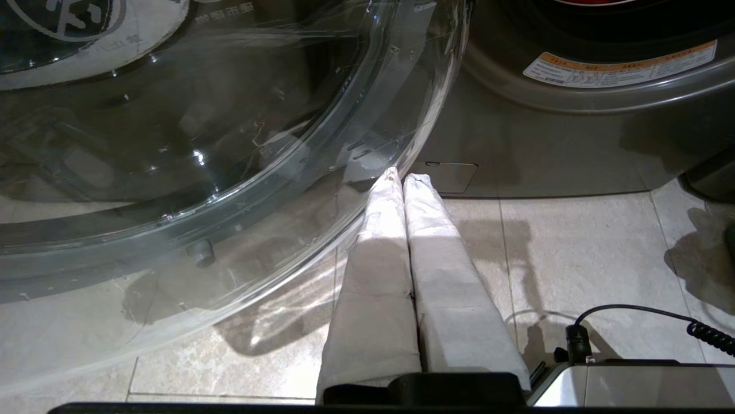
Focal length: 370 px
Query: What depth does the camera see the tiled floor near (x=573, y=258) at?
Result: 74.4 cm
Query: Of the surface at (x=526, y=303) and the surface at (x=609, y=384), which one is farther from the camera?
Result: the surface at (x=526, y=303)
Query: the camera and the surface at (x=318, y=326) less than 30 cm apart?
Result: no
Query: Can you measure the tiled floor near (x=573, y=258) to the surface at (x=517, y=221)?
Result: 12.8 cm
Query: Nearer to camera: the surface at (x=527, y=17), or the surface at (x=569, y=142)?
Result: the surface at (x=527, y=17)
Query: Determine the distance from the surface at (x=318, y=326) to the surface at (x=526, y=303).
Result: 39.0 cm
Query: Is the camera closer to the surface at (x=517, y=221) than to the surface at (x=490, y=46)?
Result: no
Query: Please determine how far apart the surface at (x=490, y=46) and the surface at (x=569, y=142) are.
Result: 23.7 cm
